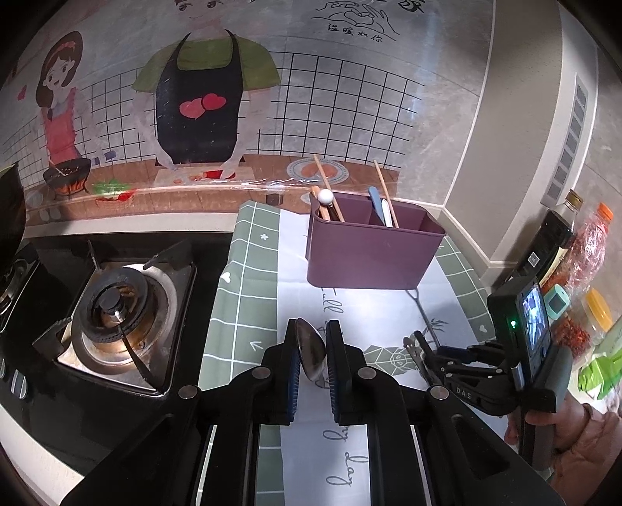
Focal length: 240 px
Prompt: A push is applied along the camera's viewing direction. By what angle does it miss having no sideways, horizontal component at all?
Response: 51°

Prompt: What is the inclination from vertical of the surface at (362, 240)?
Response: 1°

